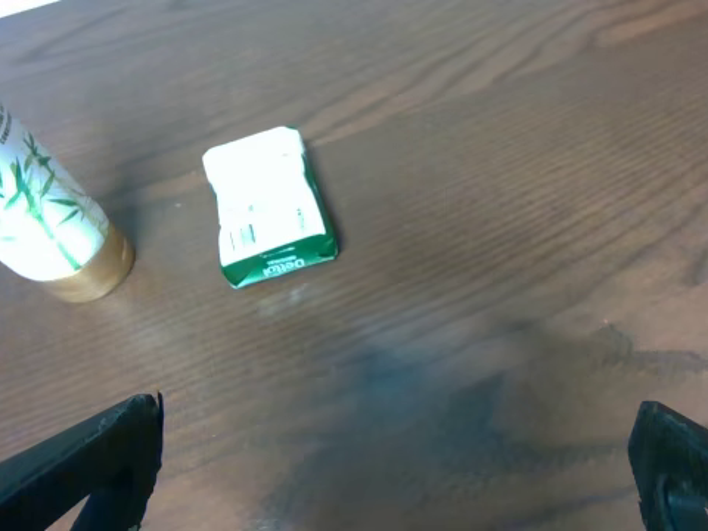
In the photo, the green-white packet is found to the left of the gripper.
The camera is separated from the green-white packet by 23.4 cm.
